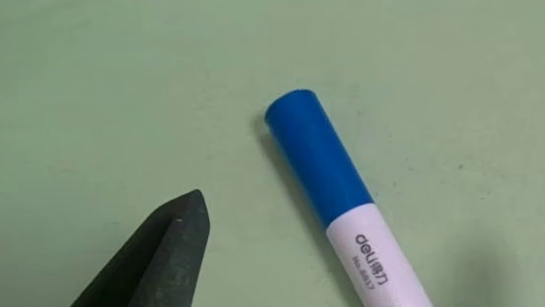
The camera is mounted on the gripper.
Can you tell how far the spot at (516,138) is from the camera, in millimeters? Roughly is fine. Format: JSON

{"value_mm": 181}

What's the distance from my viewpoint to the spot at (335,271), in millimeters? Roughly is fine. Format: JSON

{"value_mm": 170}

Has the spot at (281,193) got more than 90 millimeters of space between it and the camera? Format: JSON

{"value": true}

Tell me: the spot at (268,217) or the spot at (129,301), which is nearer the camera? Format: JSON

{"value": "spot at (129,301)"}

